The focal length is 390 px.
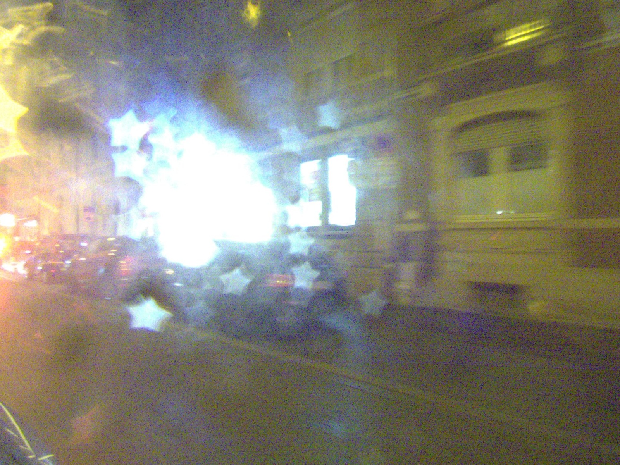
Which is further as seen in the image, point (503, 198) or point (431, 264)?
point (431, 264)

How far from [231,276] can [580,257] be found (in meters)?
5.56

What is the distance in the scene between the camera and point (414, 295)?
7.88 meters

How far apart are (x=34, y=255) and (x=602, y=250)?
1741 centimetres

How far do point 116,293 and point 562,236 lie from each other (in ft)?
30.0

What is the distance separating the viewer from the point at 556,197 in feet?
20.8

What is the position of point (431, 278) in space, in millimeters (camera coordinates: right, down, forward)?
(2476, 910, 7782)

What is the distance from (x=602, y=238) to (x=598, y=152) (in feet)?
4.39

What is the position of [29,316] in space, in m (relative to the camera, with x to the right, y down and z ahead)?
(-5.55, 1.61, 7.85)

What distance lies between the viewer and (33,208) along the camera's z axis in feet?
99.2

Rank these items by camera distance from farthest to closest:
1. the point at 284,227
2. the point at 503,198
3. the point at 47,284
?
the point at 47,284, the point at 284,227, the point at 503,198

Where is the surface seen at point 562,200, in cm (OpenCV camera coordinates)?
(418, -51, 627)

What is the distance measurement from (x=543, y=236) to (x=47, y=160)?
32046mm

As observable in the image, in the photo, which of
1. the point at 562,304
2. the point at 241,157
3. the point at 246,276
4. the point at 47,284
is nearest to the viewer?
the point at 246,276

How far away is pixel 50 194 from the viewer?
2714cm

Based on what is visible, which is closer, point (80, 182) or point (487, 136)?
point (487, 136)

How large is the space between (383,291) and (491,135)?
12.3ft

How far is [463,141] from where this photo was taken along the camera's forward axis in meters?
7.65

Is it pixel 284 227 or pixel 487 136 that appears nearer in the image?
pixel 487 136

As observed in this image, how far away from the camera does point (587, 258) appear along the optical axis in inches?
238

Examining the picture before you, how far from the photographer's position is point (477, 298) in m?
7.27

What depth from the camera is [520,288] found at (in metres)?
6.83

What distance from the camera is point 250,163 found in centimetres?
1193
